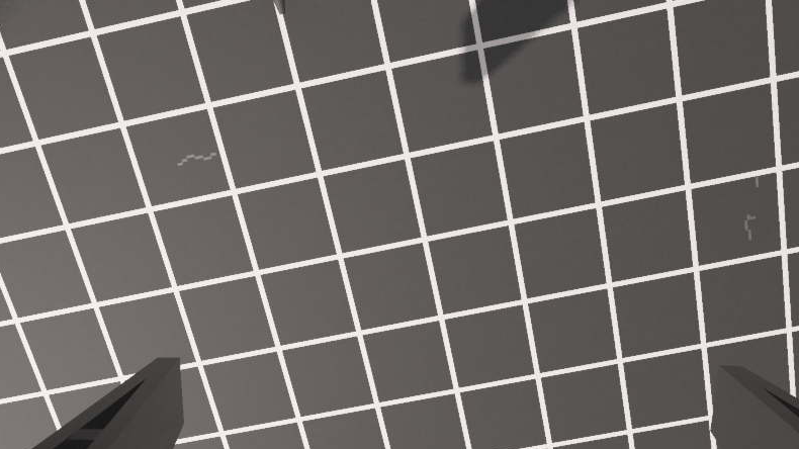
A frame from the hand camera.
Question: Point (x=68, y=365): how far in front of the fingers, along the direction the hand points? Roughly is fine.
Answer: ~0.06m

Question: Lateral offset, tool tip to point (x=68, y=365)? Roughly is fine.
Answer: 0.09m to the left

